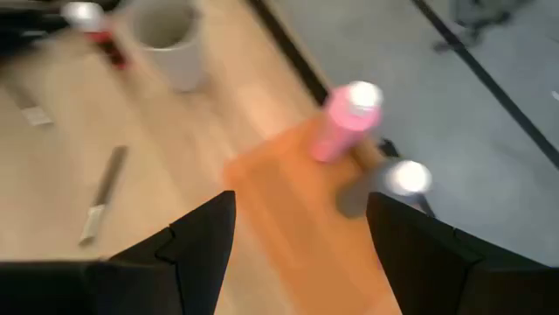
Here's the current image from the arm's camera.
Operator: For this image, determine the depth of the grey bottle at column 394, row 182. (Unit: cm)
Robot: Roughly 25.0cm.
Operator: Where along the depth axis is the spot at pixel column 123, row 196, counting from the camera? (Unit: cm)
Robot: About 37.3cm from the camera.
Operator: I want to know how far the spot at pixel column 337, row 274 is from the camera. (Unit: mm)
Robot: The depth is 370mm.
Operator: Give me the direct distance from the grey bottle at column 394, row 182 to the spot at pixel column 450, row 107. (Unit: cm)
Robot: That's roughly 143.3cm.
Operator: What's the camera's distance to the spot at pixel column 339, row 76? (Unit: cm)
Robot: Depth: 141.6cm.
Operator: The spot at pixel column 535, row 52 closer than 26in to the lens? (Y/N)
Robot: N
